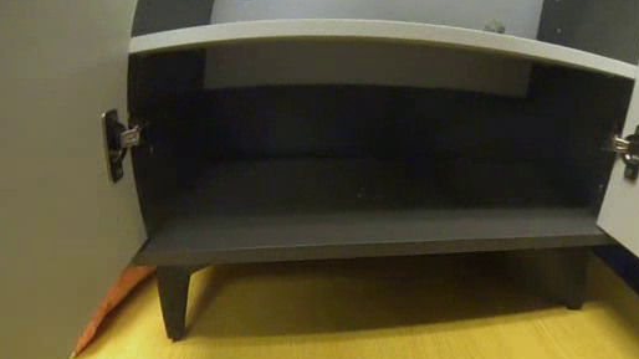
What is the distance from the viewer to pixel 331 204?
14.50 inches

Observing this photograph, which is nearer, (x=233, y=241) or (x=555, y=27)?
(x=233, y=241)

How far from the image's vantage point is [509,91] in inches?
20.31

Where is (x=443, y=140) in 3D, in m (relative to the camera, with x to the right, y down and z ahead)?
(0.169, -0.064, 0.539)

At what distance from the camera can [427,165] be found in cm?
46.9

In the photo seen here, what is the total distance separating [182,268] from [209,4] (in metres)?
0.40

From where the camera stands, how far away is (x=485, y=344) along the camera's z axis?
1.045 feet

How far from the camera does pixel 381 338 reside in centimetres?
34.6

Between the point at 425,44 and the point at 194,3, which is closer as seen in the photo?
the point at 425,44

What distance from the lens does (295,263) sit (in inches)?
19.23

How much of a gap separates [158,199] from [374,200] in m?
0.21

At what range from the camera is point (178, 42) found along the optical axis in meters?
0.26

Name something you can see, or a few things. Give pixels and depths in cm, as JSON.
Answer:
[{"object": "cabinet", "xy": [376, 229], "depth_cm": 31.9}, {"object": "wooden tabletop", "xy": [325, 358], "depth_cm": 32.7}]

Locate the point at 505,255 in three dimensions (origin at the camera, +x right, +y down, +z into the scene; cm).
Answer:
(23.3, 10.7, 45.4)

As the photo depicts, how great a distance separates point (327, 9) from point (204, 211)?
1.189ft

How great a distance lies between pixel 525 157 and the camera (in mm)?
504

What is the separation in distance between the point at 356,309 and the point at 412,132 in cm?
28.4

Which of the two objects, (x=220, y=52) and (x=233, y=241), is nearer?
(x=233, y=241)
